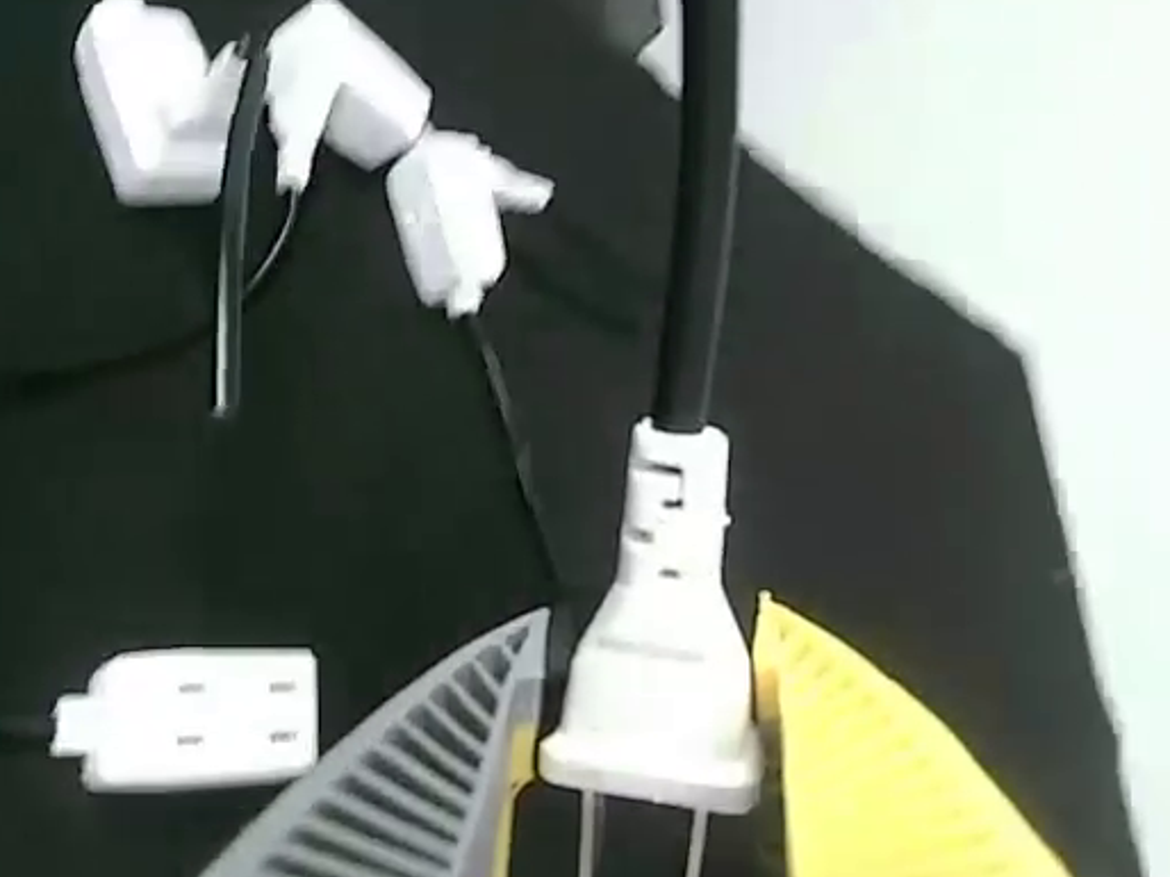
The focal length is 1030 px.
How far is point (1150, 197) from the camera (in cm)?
80.1
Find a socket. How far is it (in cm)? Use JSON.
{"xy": [190, 720], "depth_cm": 25.0}
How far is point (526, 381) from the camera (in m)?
0.39
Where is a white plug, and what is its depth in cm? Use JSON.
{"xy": [649, 695], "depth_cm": 11.2}
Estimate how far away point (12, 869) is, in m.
0.22
